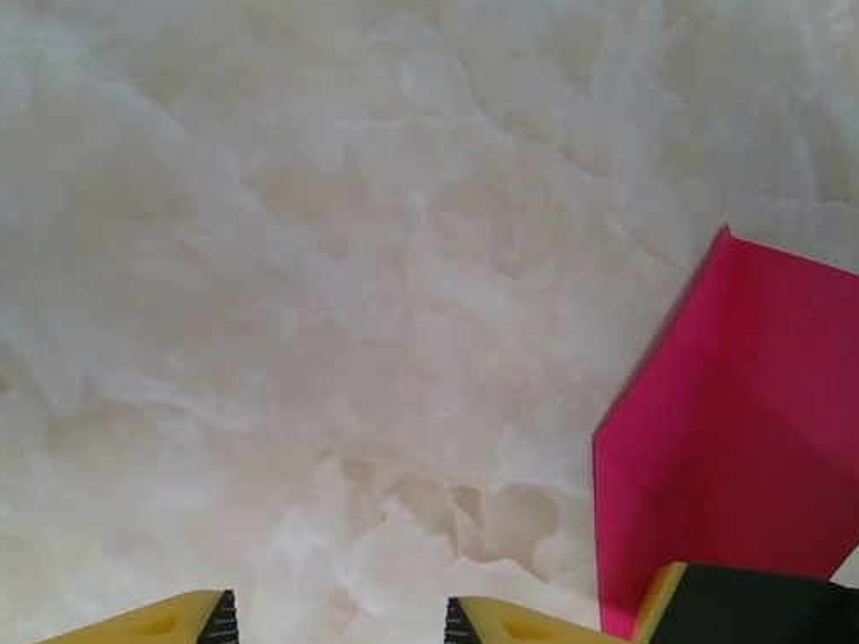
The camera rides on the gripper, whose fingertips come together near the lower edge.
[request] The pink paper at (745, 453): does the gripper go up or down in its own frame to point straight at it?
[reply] down
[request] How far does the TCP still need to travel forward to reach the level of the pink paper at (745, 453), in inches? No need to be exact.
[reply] 5
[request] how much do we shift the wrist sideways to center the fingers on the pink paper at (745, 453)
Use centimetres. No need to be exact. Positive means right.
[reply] 14
